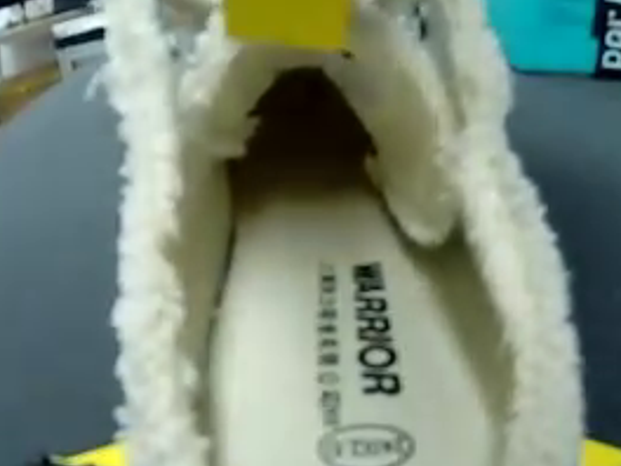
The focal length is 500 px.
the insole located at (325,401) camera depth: 9 cm
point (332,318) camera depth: 11 cm
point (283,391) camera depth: 9 cm
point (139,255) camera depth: 8 cm
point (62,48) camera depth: 128 cm
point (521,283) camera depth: 7 cm
